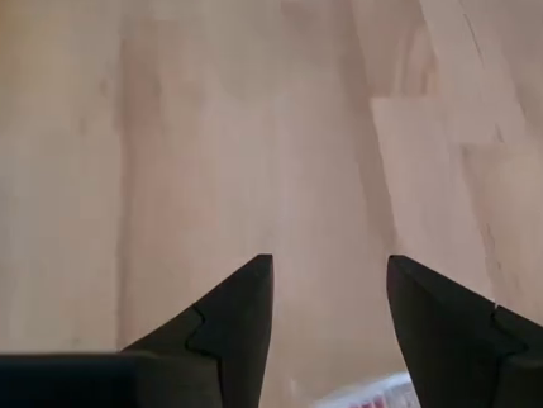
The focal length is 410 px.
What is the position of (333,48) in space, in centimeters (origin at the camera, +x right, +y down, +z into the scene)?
(3.7, -9.2, 24.1)

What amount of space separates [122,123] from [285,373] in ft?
0.491

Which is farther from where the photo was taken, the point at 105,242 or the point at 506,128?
the point at 506,128

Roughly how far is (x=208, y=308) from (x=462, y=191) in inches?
7.10

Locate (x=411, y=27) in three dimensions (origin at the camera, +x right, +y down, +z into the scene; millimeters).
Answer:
(87, -110, 249)

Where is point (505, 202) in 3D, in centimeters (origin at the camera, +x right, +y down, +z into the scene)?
(12.6, -0.1, 21.2)

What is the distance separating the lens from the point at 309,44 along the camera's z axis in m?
0.241

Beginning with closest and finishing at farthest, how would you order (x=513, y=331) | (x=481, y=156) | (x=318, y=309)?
(x=513, y=331) → (x=318, y=309) → (x=481, y=156)

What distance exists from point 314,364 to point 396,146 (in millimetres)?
121

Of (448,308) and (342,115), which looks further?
(342,115)

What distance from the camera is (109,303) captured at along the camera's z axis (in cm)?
18.9

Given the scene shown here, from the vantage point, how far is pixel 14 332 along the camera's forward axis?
0.604 ft

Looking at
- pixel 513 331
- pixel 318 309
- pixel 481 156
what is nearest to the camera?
pixel 513 331

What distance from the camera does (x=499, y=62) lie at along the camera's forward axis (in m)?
0.242

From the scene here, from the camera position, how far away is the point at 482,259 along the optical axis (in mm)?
202

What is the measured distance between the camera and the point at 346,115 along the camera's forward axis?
0.226 meters

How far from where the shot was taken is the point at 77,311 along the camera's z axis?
0.188 metres

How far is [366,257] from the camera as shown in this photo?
20.0 centimetres

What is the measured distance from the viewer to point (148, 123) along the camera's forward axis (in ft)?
0.722

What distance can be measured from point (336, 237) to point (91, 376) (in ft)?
0.572

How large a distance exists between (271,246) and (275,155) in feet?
0.161

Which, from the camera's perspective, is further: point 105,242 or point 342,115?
point 342,115

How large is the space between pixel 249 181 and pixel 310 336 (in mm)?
81
